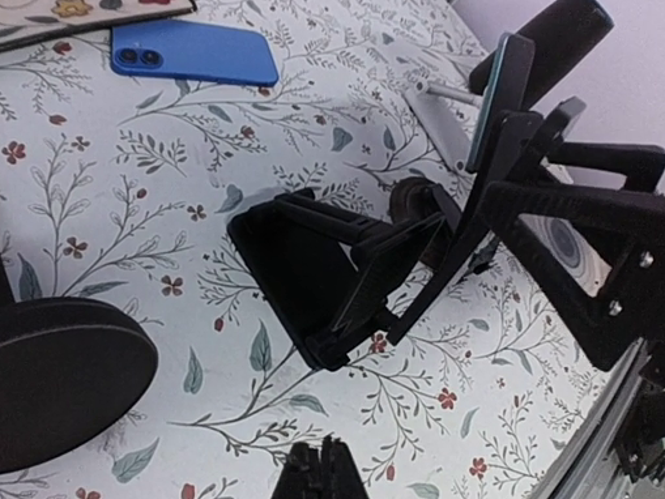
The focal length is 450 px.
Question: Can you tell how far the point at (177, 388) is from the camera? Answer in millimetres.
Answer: 227

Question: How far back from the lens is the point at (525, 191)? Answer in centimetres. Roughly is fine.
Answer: 15

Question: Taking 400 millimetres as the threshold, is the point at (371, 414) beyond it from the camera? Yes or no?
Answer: no

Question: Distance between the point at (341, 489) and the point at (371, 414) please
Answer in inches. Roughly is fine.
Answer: 9

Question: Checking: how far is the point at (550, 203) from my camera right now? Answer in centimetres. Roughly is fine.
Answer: 14

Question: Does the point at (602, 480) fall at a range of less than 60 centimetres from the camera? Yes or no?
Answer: yes

